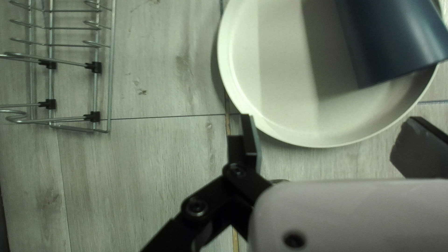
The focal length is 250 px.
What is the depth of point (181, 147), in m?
0.385
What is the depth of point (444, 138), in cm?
12.0
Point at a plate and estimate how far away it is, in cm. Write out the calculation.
Pixel: (285, 63)
Edges: (222, 17), (390, 125)
Span in pixels = √((390 - 222)² + (125 - 17)²) = 200 px
Physical span ≈ 25.1 cm
Distance from the camera = focal length · physical span / span in pixels = 250 · 25.1 / 200 = 31.4 cm
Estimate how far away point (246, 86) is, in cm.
35.0
